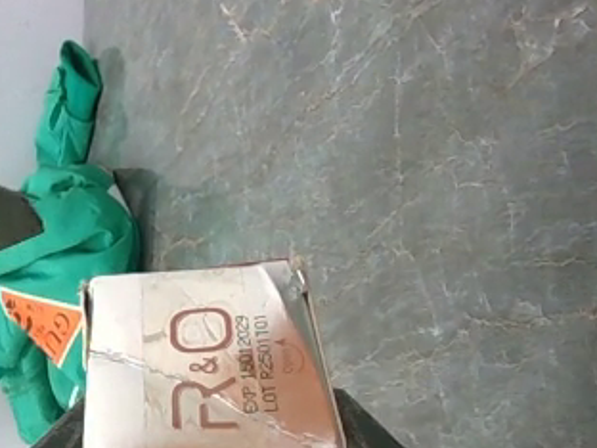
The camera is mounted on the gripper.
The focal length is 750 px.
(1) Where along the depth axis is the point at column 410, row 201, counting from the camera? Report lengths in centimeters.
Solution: 28.3 cm.
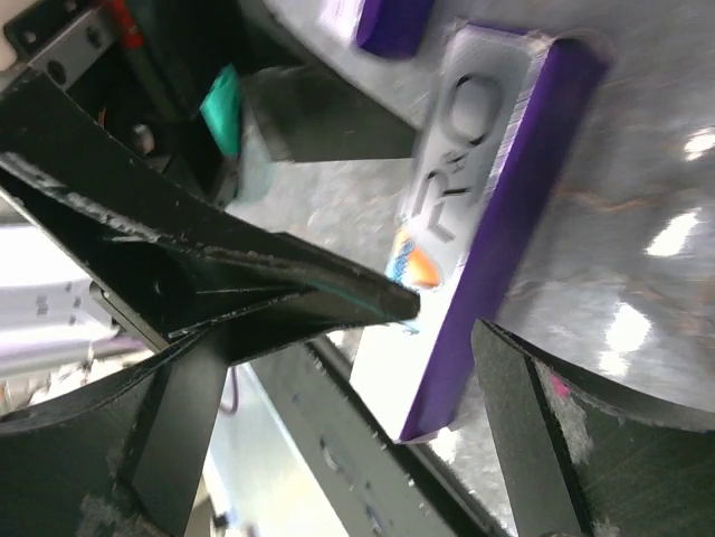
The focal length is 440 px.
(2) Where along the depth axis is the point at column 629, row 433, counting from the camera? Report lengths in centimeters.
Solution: 6.6 cm.
